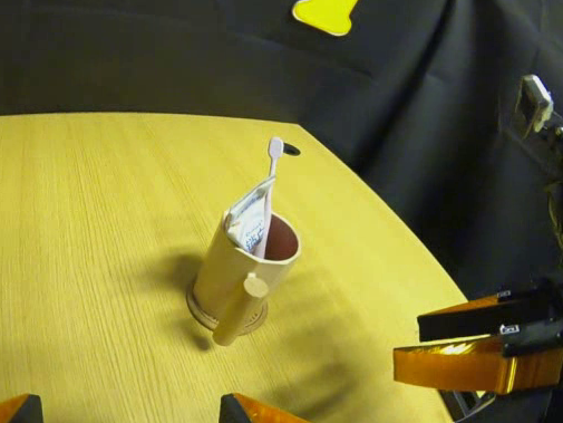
depth at the point at 130,314: 29 centimetres
depth at the coaster at pixel 203,315: 33 centimetres
depth at the point at 400,238: 65 centimetres
